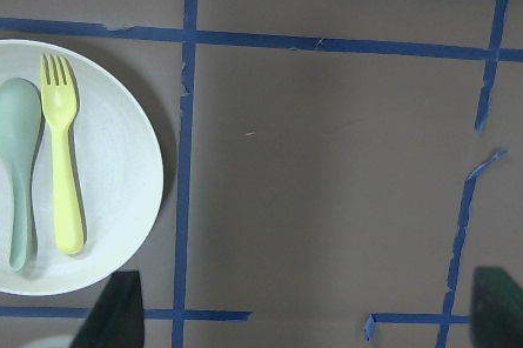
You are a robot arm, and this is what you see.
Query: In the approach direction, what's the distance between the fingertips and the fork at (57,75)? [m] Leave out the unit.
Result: 0.257
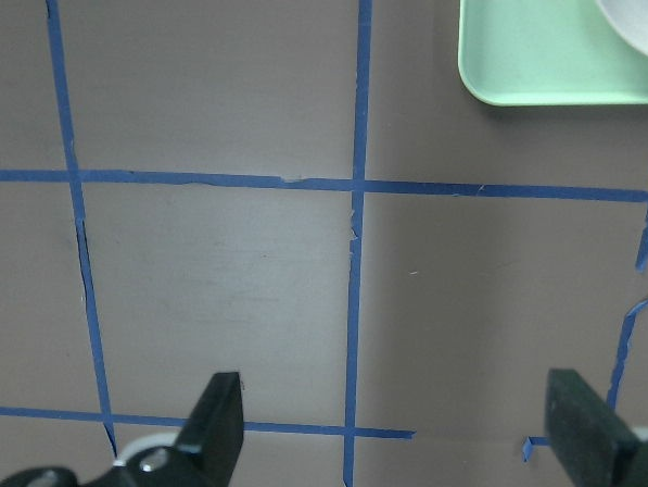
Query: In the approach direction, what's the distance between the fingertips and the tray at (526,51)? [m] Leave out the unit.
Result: 0.253
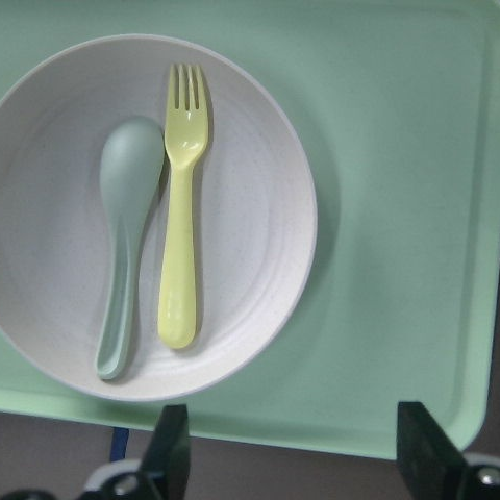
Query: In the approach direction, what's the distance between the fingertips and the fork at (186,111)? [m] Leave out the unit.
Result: 0.127
